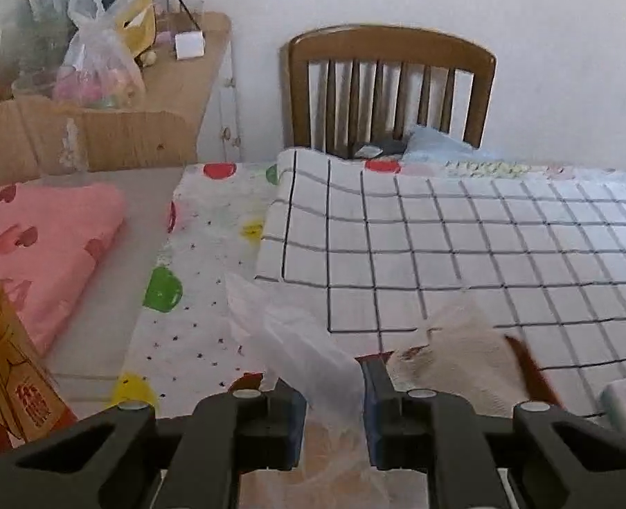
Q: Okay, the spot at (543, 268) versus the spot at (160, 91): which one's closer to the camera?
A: the spot at (543, 268)
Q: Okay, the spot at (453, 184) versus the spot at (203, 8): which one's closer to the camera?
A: the spot at (453, 184)
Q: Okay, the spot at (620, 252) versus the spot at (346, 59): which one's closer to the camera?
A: the spot at (620, 252)
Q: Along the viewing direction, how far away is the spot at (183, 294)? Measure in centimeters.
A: 42 centimeters
